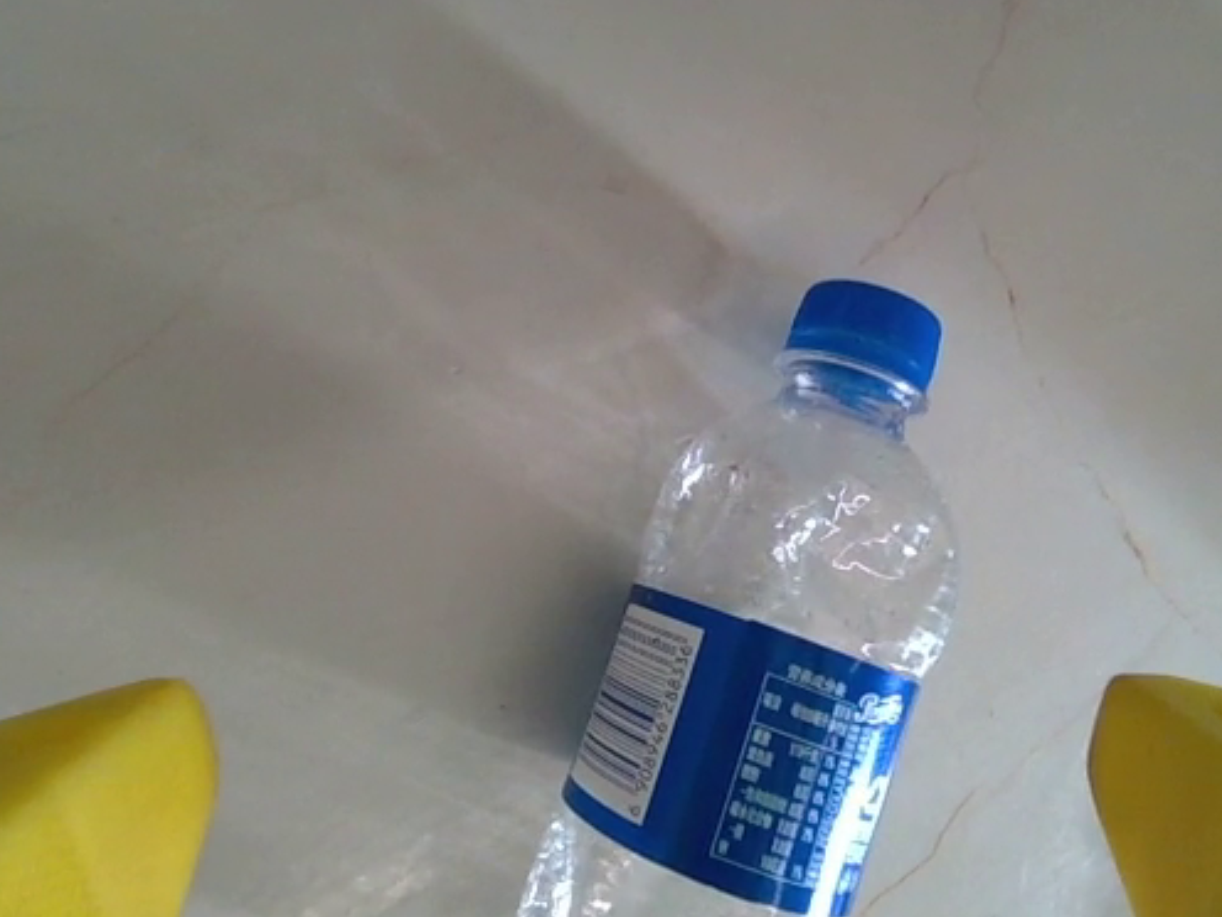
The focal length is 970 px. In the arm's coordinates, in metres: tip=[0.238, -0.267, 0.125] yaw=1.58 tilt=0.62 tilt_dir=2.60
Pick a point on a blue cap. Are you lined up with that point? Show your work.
Blue cap: at (861, 321)
Going straight down, the gripper lands at: (461, 578)
Error right in the picture ≈ 0.072 m
Error up in the picture ≈ 0.049 m
Picture right, in the arm's axes = (cos(yaw), sin(yaw)) = (cos(1.58), sin(1.58)) = (-0.009, 1.000)
Picture up, in the arm's axes = (-sin(yaw), cos(yaw)) = (-1.000, -0.009)
Move = error right * picture right + error up * picture up = 0.072 * (-0.009, 1.000) + 0.049 * (-1.000, -0.009) = (-0.050, 0.072) m
Target = tip + move = (0.238, -0.267) + (-0.050, 0.072) = (0.188, -0.195) m
Distance to move = sqrt((-0.050)^2 + 0.072^2) = 0.088 m
Lined up (within 0.02 m)? 0.088 >= 0.02, so no
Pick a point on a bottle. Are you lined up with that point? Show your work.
Bottle: at (794, 592)
Going straight down, the gripper lands at: (461, 578)
Error right in the picture ≈ 0.049 m
Error up in the picture ≈ 0.001 m
Picture right, in the arm's axes = (cos(yaw), sin(yaw)) = (cos(1.58), sin(1.58)) = (-0.009, 1.000)
Picture up, in the arm's axes = (-sin(yaw), cos(yaw)) = (-1.000, -0.009)
Move = error right * picture right + error up * picture up = 0.049 * (-0.009, 1.000) + 0.001 * (-1.000, -0.009) = (-0.001, 0.049) m
Target = tip + move = (0.238, -0.267) + (-0.001, 0.049) = (0.237, -0.218) m
Distance to move = sqrt((-0.001)^2 + 0.049^2) = 0.049 m
Lined up (within 0.02 m)? 0.049 >= 0.02, so no
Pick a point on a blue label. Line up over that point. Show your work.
Blue label: at (735, 762)
Going straight down, the gripper lands at: (461, 578)
Error right in the picture ≈ 0.035 m
Error up in the picture ≈ -0.025 m
Picture right, in the arm's axes = (cos(yaw), sin(yaw)) = (cos(1.58), sin(1.58)) = (-0.009, 1.000)
Picture up, in the arm's axes = (-sin(yaw), cos(yaw)) = (-1.000, -0.009)
Move = error right * picture right + error up * picture up = 0.035 * (-0.009, 1.000) + (-0.025) * (-1.000, -0.009) = (0.025, 0.035) m
Target = tip + move = (0.238, -0.267) + (0.025, 0.035) = (0.263, -0.232) m
Distance to move = sqrt(0.025^2 + 0.035^2) = 0.043 m
Lined up before the move (within 0.02 m)? 0.043 >= 0.02, so no
